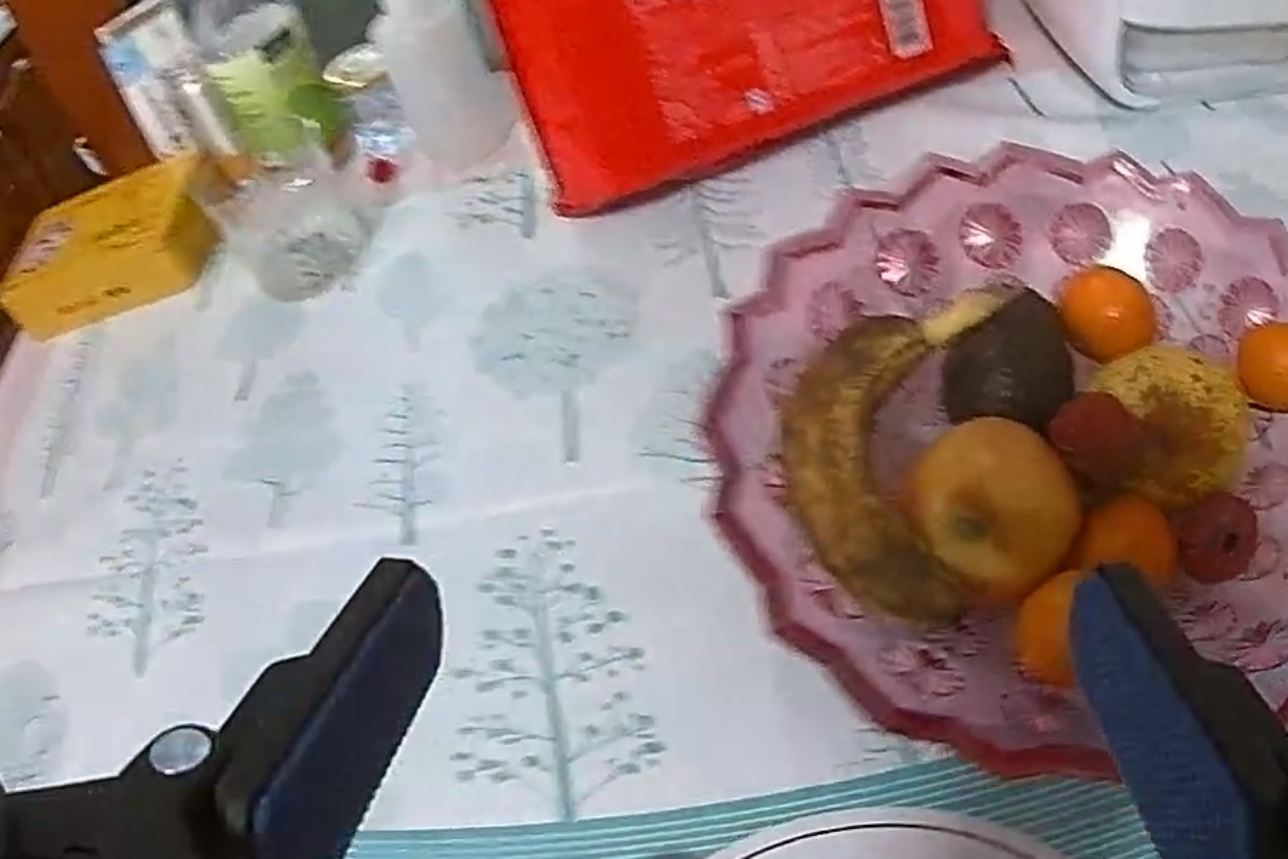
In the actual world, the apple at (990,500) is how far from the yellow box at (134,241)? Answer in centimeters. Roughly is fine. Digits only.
54
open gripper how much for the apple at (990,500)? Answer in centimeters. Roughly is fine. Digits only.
5
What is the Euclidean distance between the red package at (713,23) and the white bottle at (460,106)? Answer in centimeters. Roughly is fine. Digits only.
18
